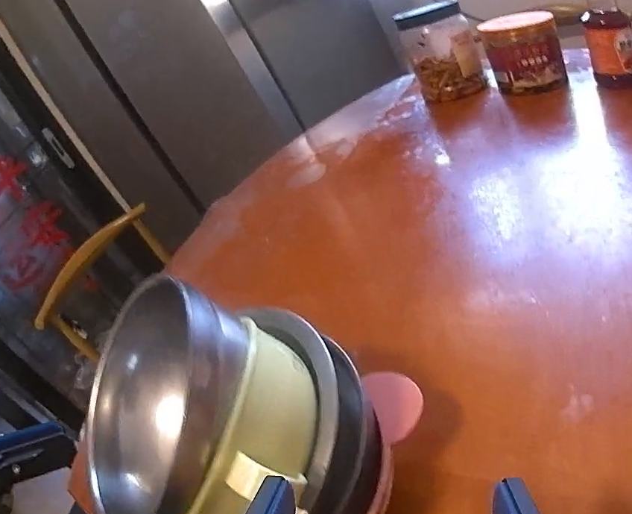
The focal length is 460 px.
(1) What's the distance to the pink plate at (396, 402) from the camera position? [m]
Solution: 0.212
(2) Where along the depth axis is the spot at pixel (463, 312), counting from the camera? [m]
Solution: 0.279
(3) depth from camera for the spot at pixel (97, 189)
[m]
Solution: 1.706
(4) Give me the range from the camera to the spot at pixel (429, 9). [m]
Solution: 0.546
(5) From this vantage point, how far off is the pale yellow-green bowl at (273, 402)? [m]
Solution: 0.171
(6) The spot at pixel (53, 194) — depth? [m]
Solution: 1.612
